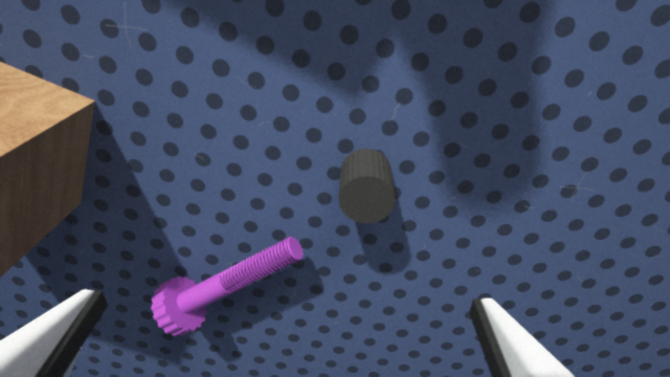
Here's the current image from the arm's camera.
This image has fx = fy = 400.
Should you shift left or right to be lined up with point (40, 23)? I'd say left.
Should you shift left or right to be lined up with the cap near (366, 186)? I'd say right.
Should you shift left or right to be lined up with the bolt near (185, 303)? I'd say left.
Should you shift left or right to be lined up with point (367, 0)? I'd say right.
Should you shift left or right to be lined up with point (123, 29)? I'd say left.
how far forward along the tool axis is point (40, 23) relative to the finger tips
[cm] Point (40, 23) is 6.5 centimeters ahead.
